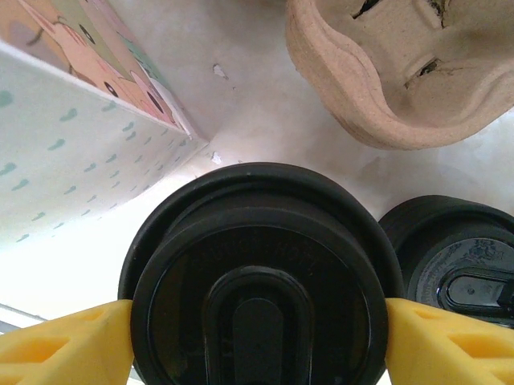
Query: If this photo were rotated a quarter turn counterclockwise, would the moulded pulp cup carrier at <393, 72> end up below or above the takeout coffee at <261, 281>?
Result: Above
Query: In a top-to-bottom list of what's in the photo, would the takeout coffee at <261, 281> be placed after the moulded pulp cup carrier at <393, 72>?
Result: Yes
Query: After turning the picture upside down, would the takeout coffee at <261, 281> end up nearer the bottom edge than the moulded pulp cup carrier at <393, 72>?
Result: No
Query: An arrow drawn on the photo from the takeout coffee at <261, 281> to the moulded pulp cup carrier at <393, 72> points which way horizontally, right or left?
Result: Right
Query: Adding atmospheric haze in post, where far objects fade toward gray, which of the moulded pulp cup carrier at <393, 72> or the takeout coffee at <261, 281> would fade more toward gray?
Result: The moulded pulp cup carrier
